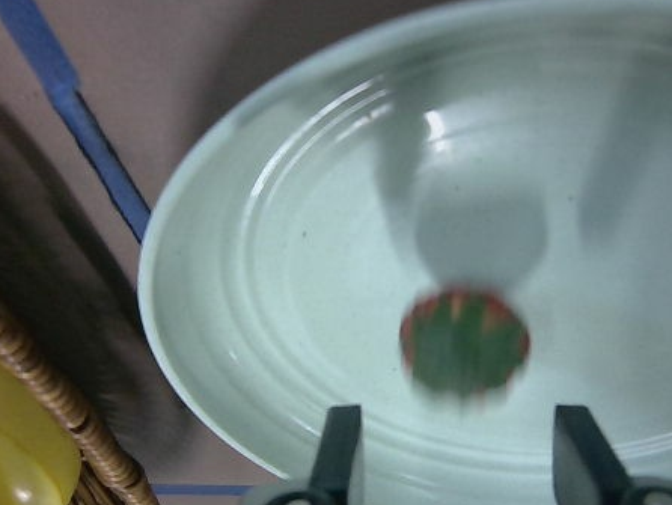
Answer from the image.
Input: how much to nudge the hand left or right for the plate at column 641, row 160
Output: right: 36mm
